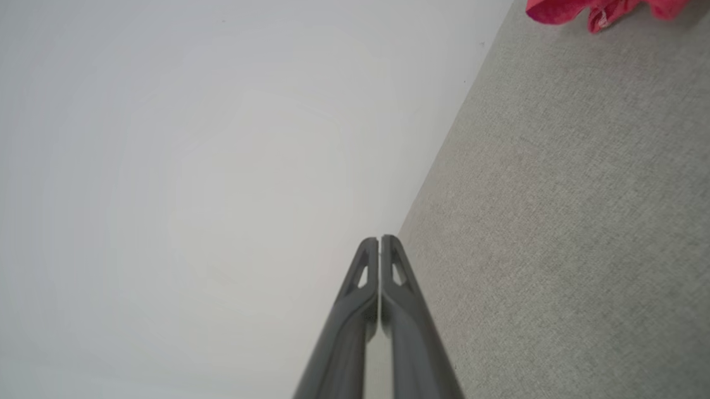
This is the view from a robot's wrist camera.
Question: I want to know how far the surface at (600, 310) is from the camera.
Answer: approximately 0.147 m

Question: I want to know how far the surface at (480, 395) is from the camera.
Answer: approximately 0.209 m

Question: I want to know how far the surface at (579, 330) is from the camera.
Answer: approximately 0.156 m

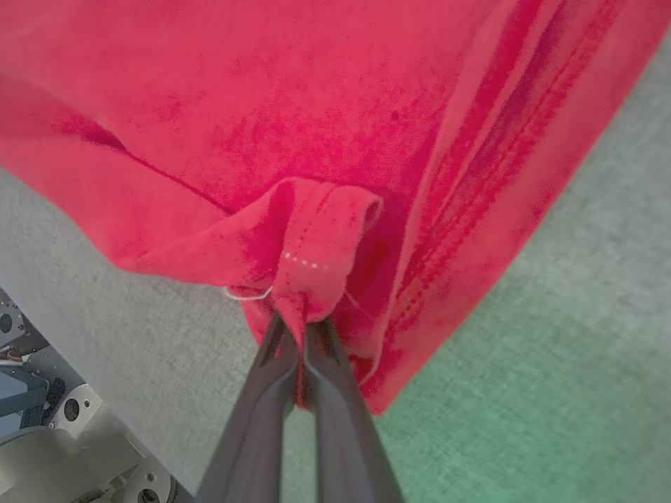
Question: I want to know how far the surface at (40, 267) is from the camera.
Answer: approximately 0.147 m

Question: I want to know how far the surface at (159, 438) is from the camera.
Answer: approximately 0.137 m

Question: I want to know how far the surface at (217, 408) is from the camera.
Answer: approximately 0.125 m

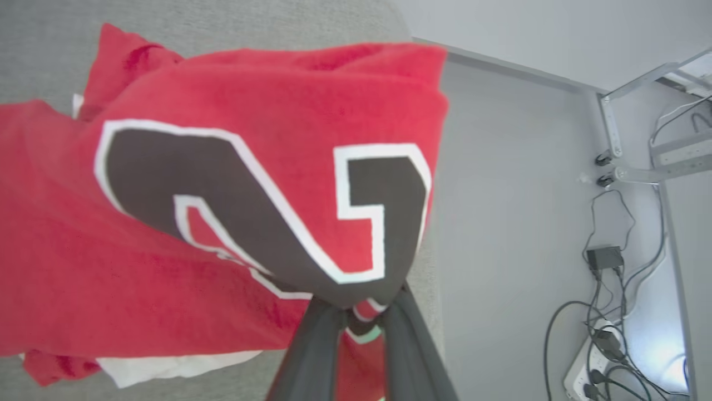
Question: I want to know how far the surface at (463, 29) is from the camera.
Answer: approximately 0.718 m

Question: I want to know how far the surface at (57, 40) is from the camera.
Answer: approximately 0.179 m

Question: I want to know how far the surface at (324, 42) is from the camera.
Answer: approximately 0.272 m

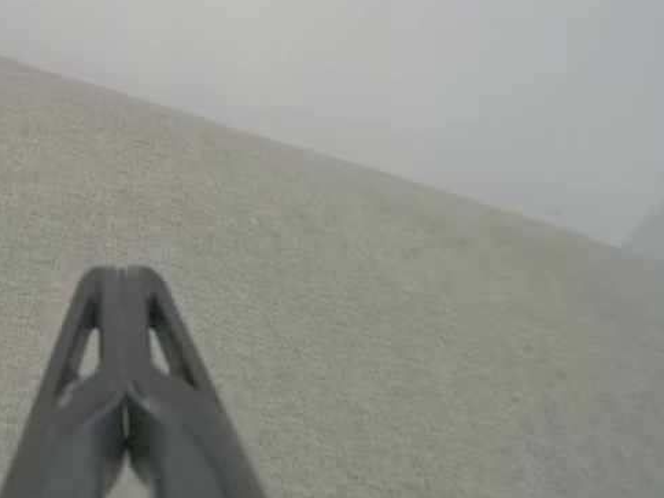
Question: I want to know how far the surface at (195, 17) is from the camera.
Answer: approximately 0.615 m

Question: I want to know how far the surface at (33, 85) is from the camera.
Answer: approximately 0.424 m

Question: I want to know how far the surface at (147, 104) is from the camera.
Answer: approximately 0.464 m

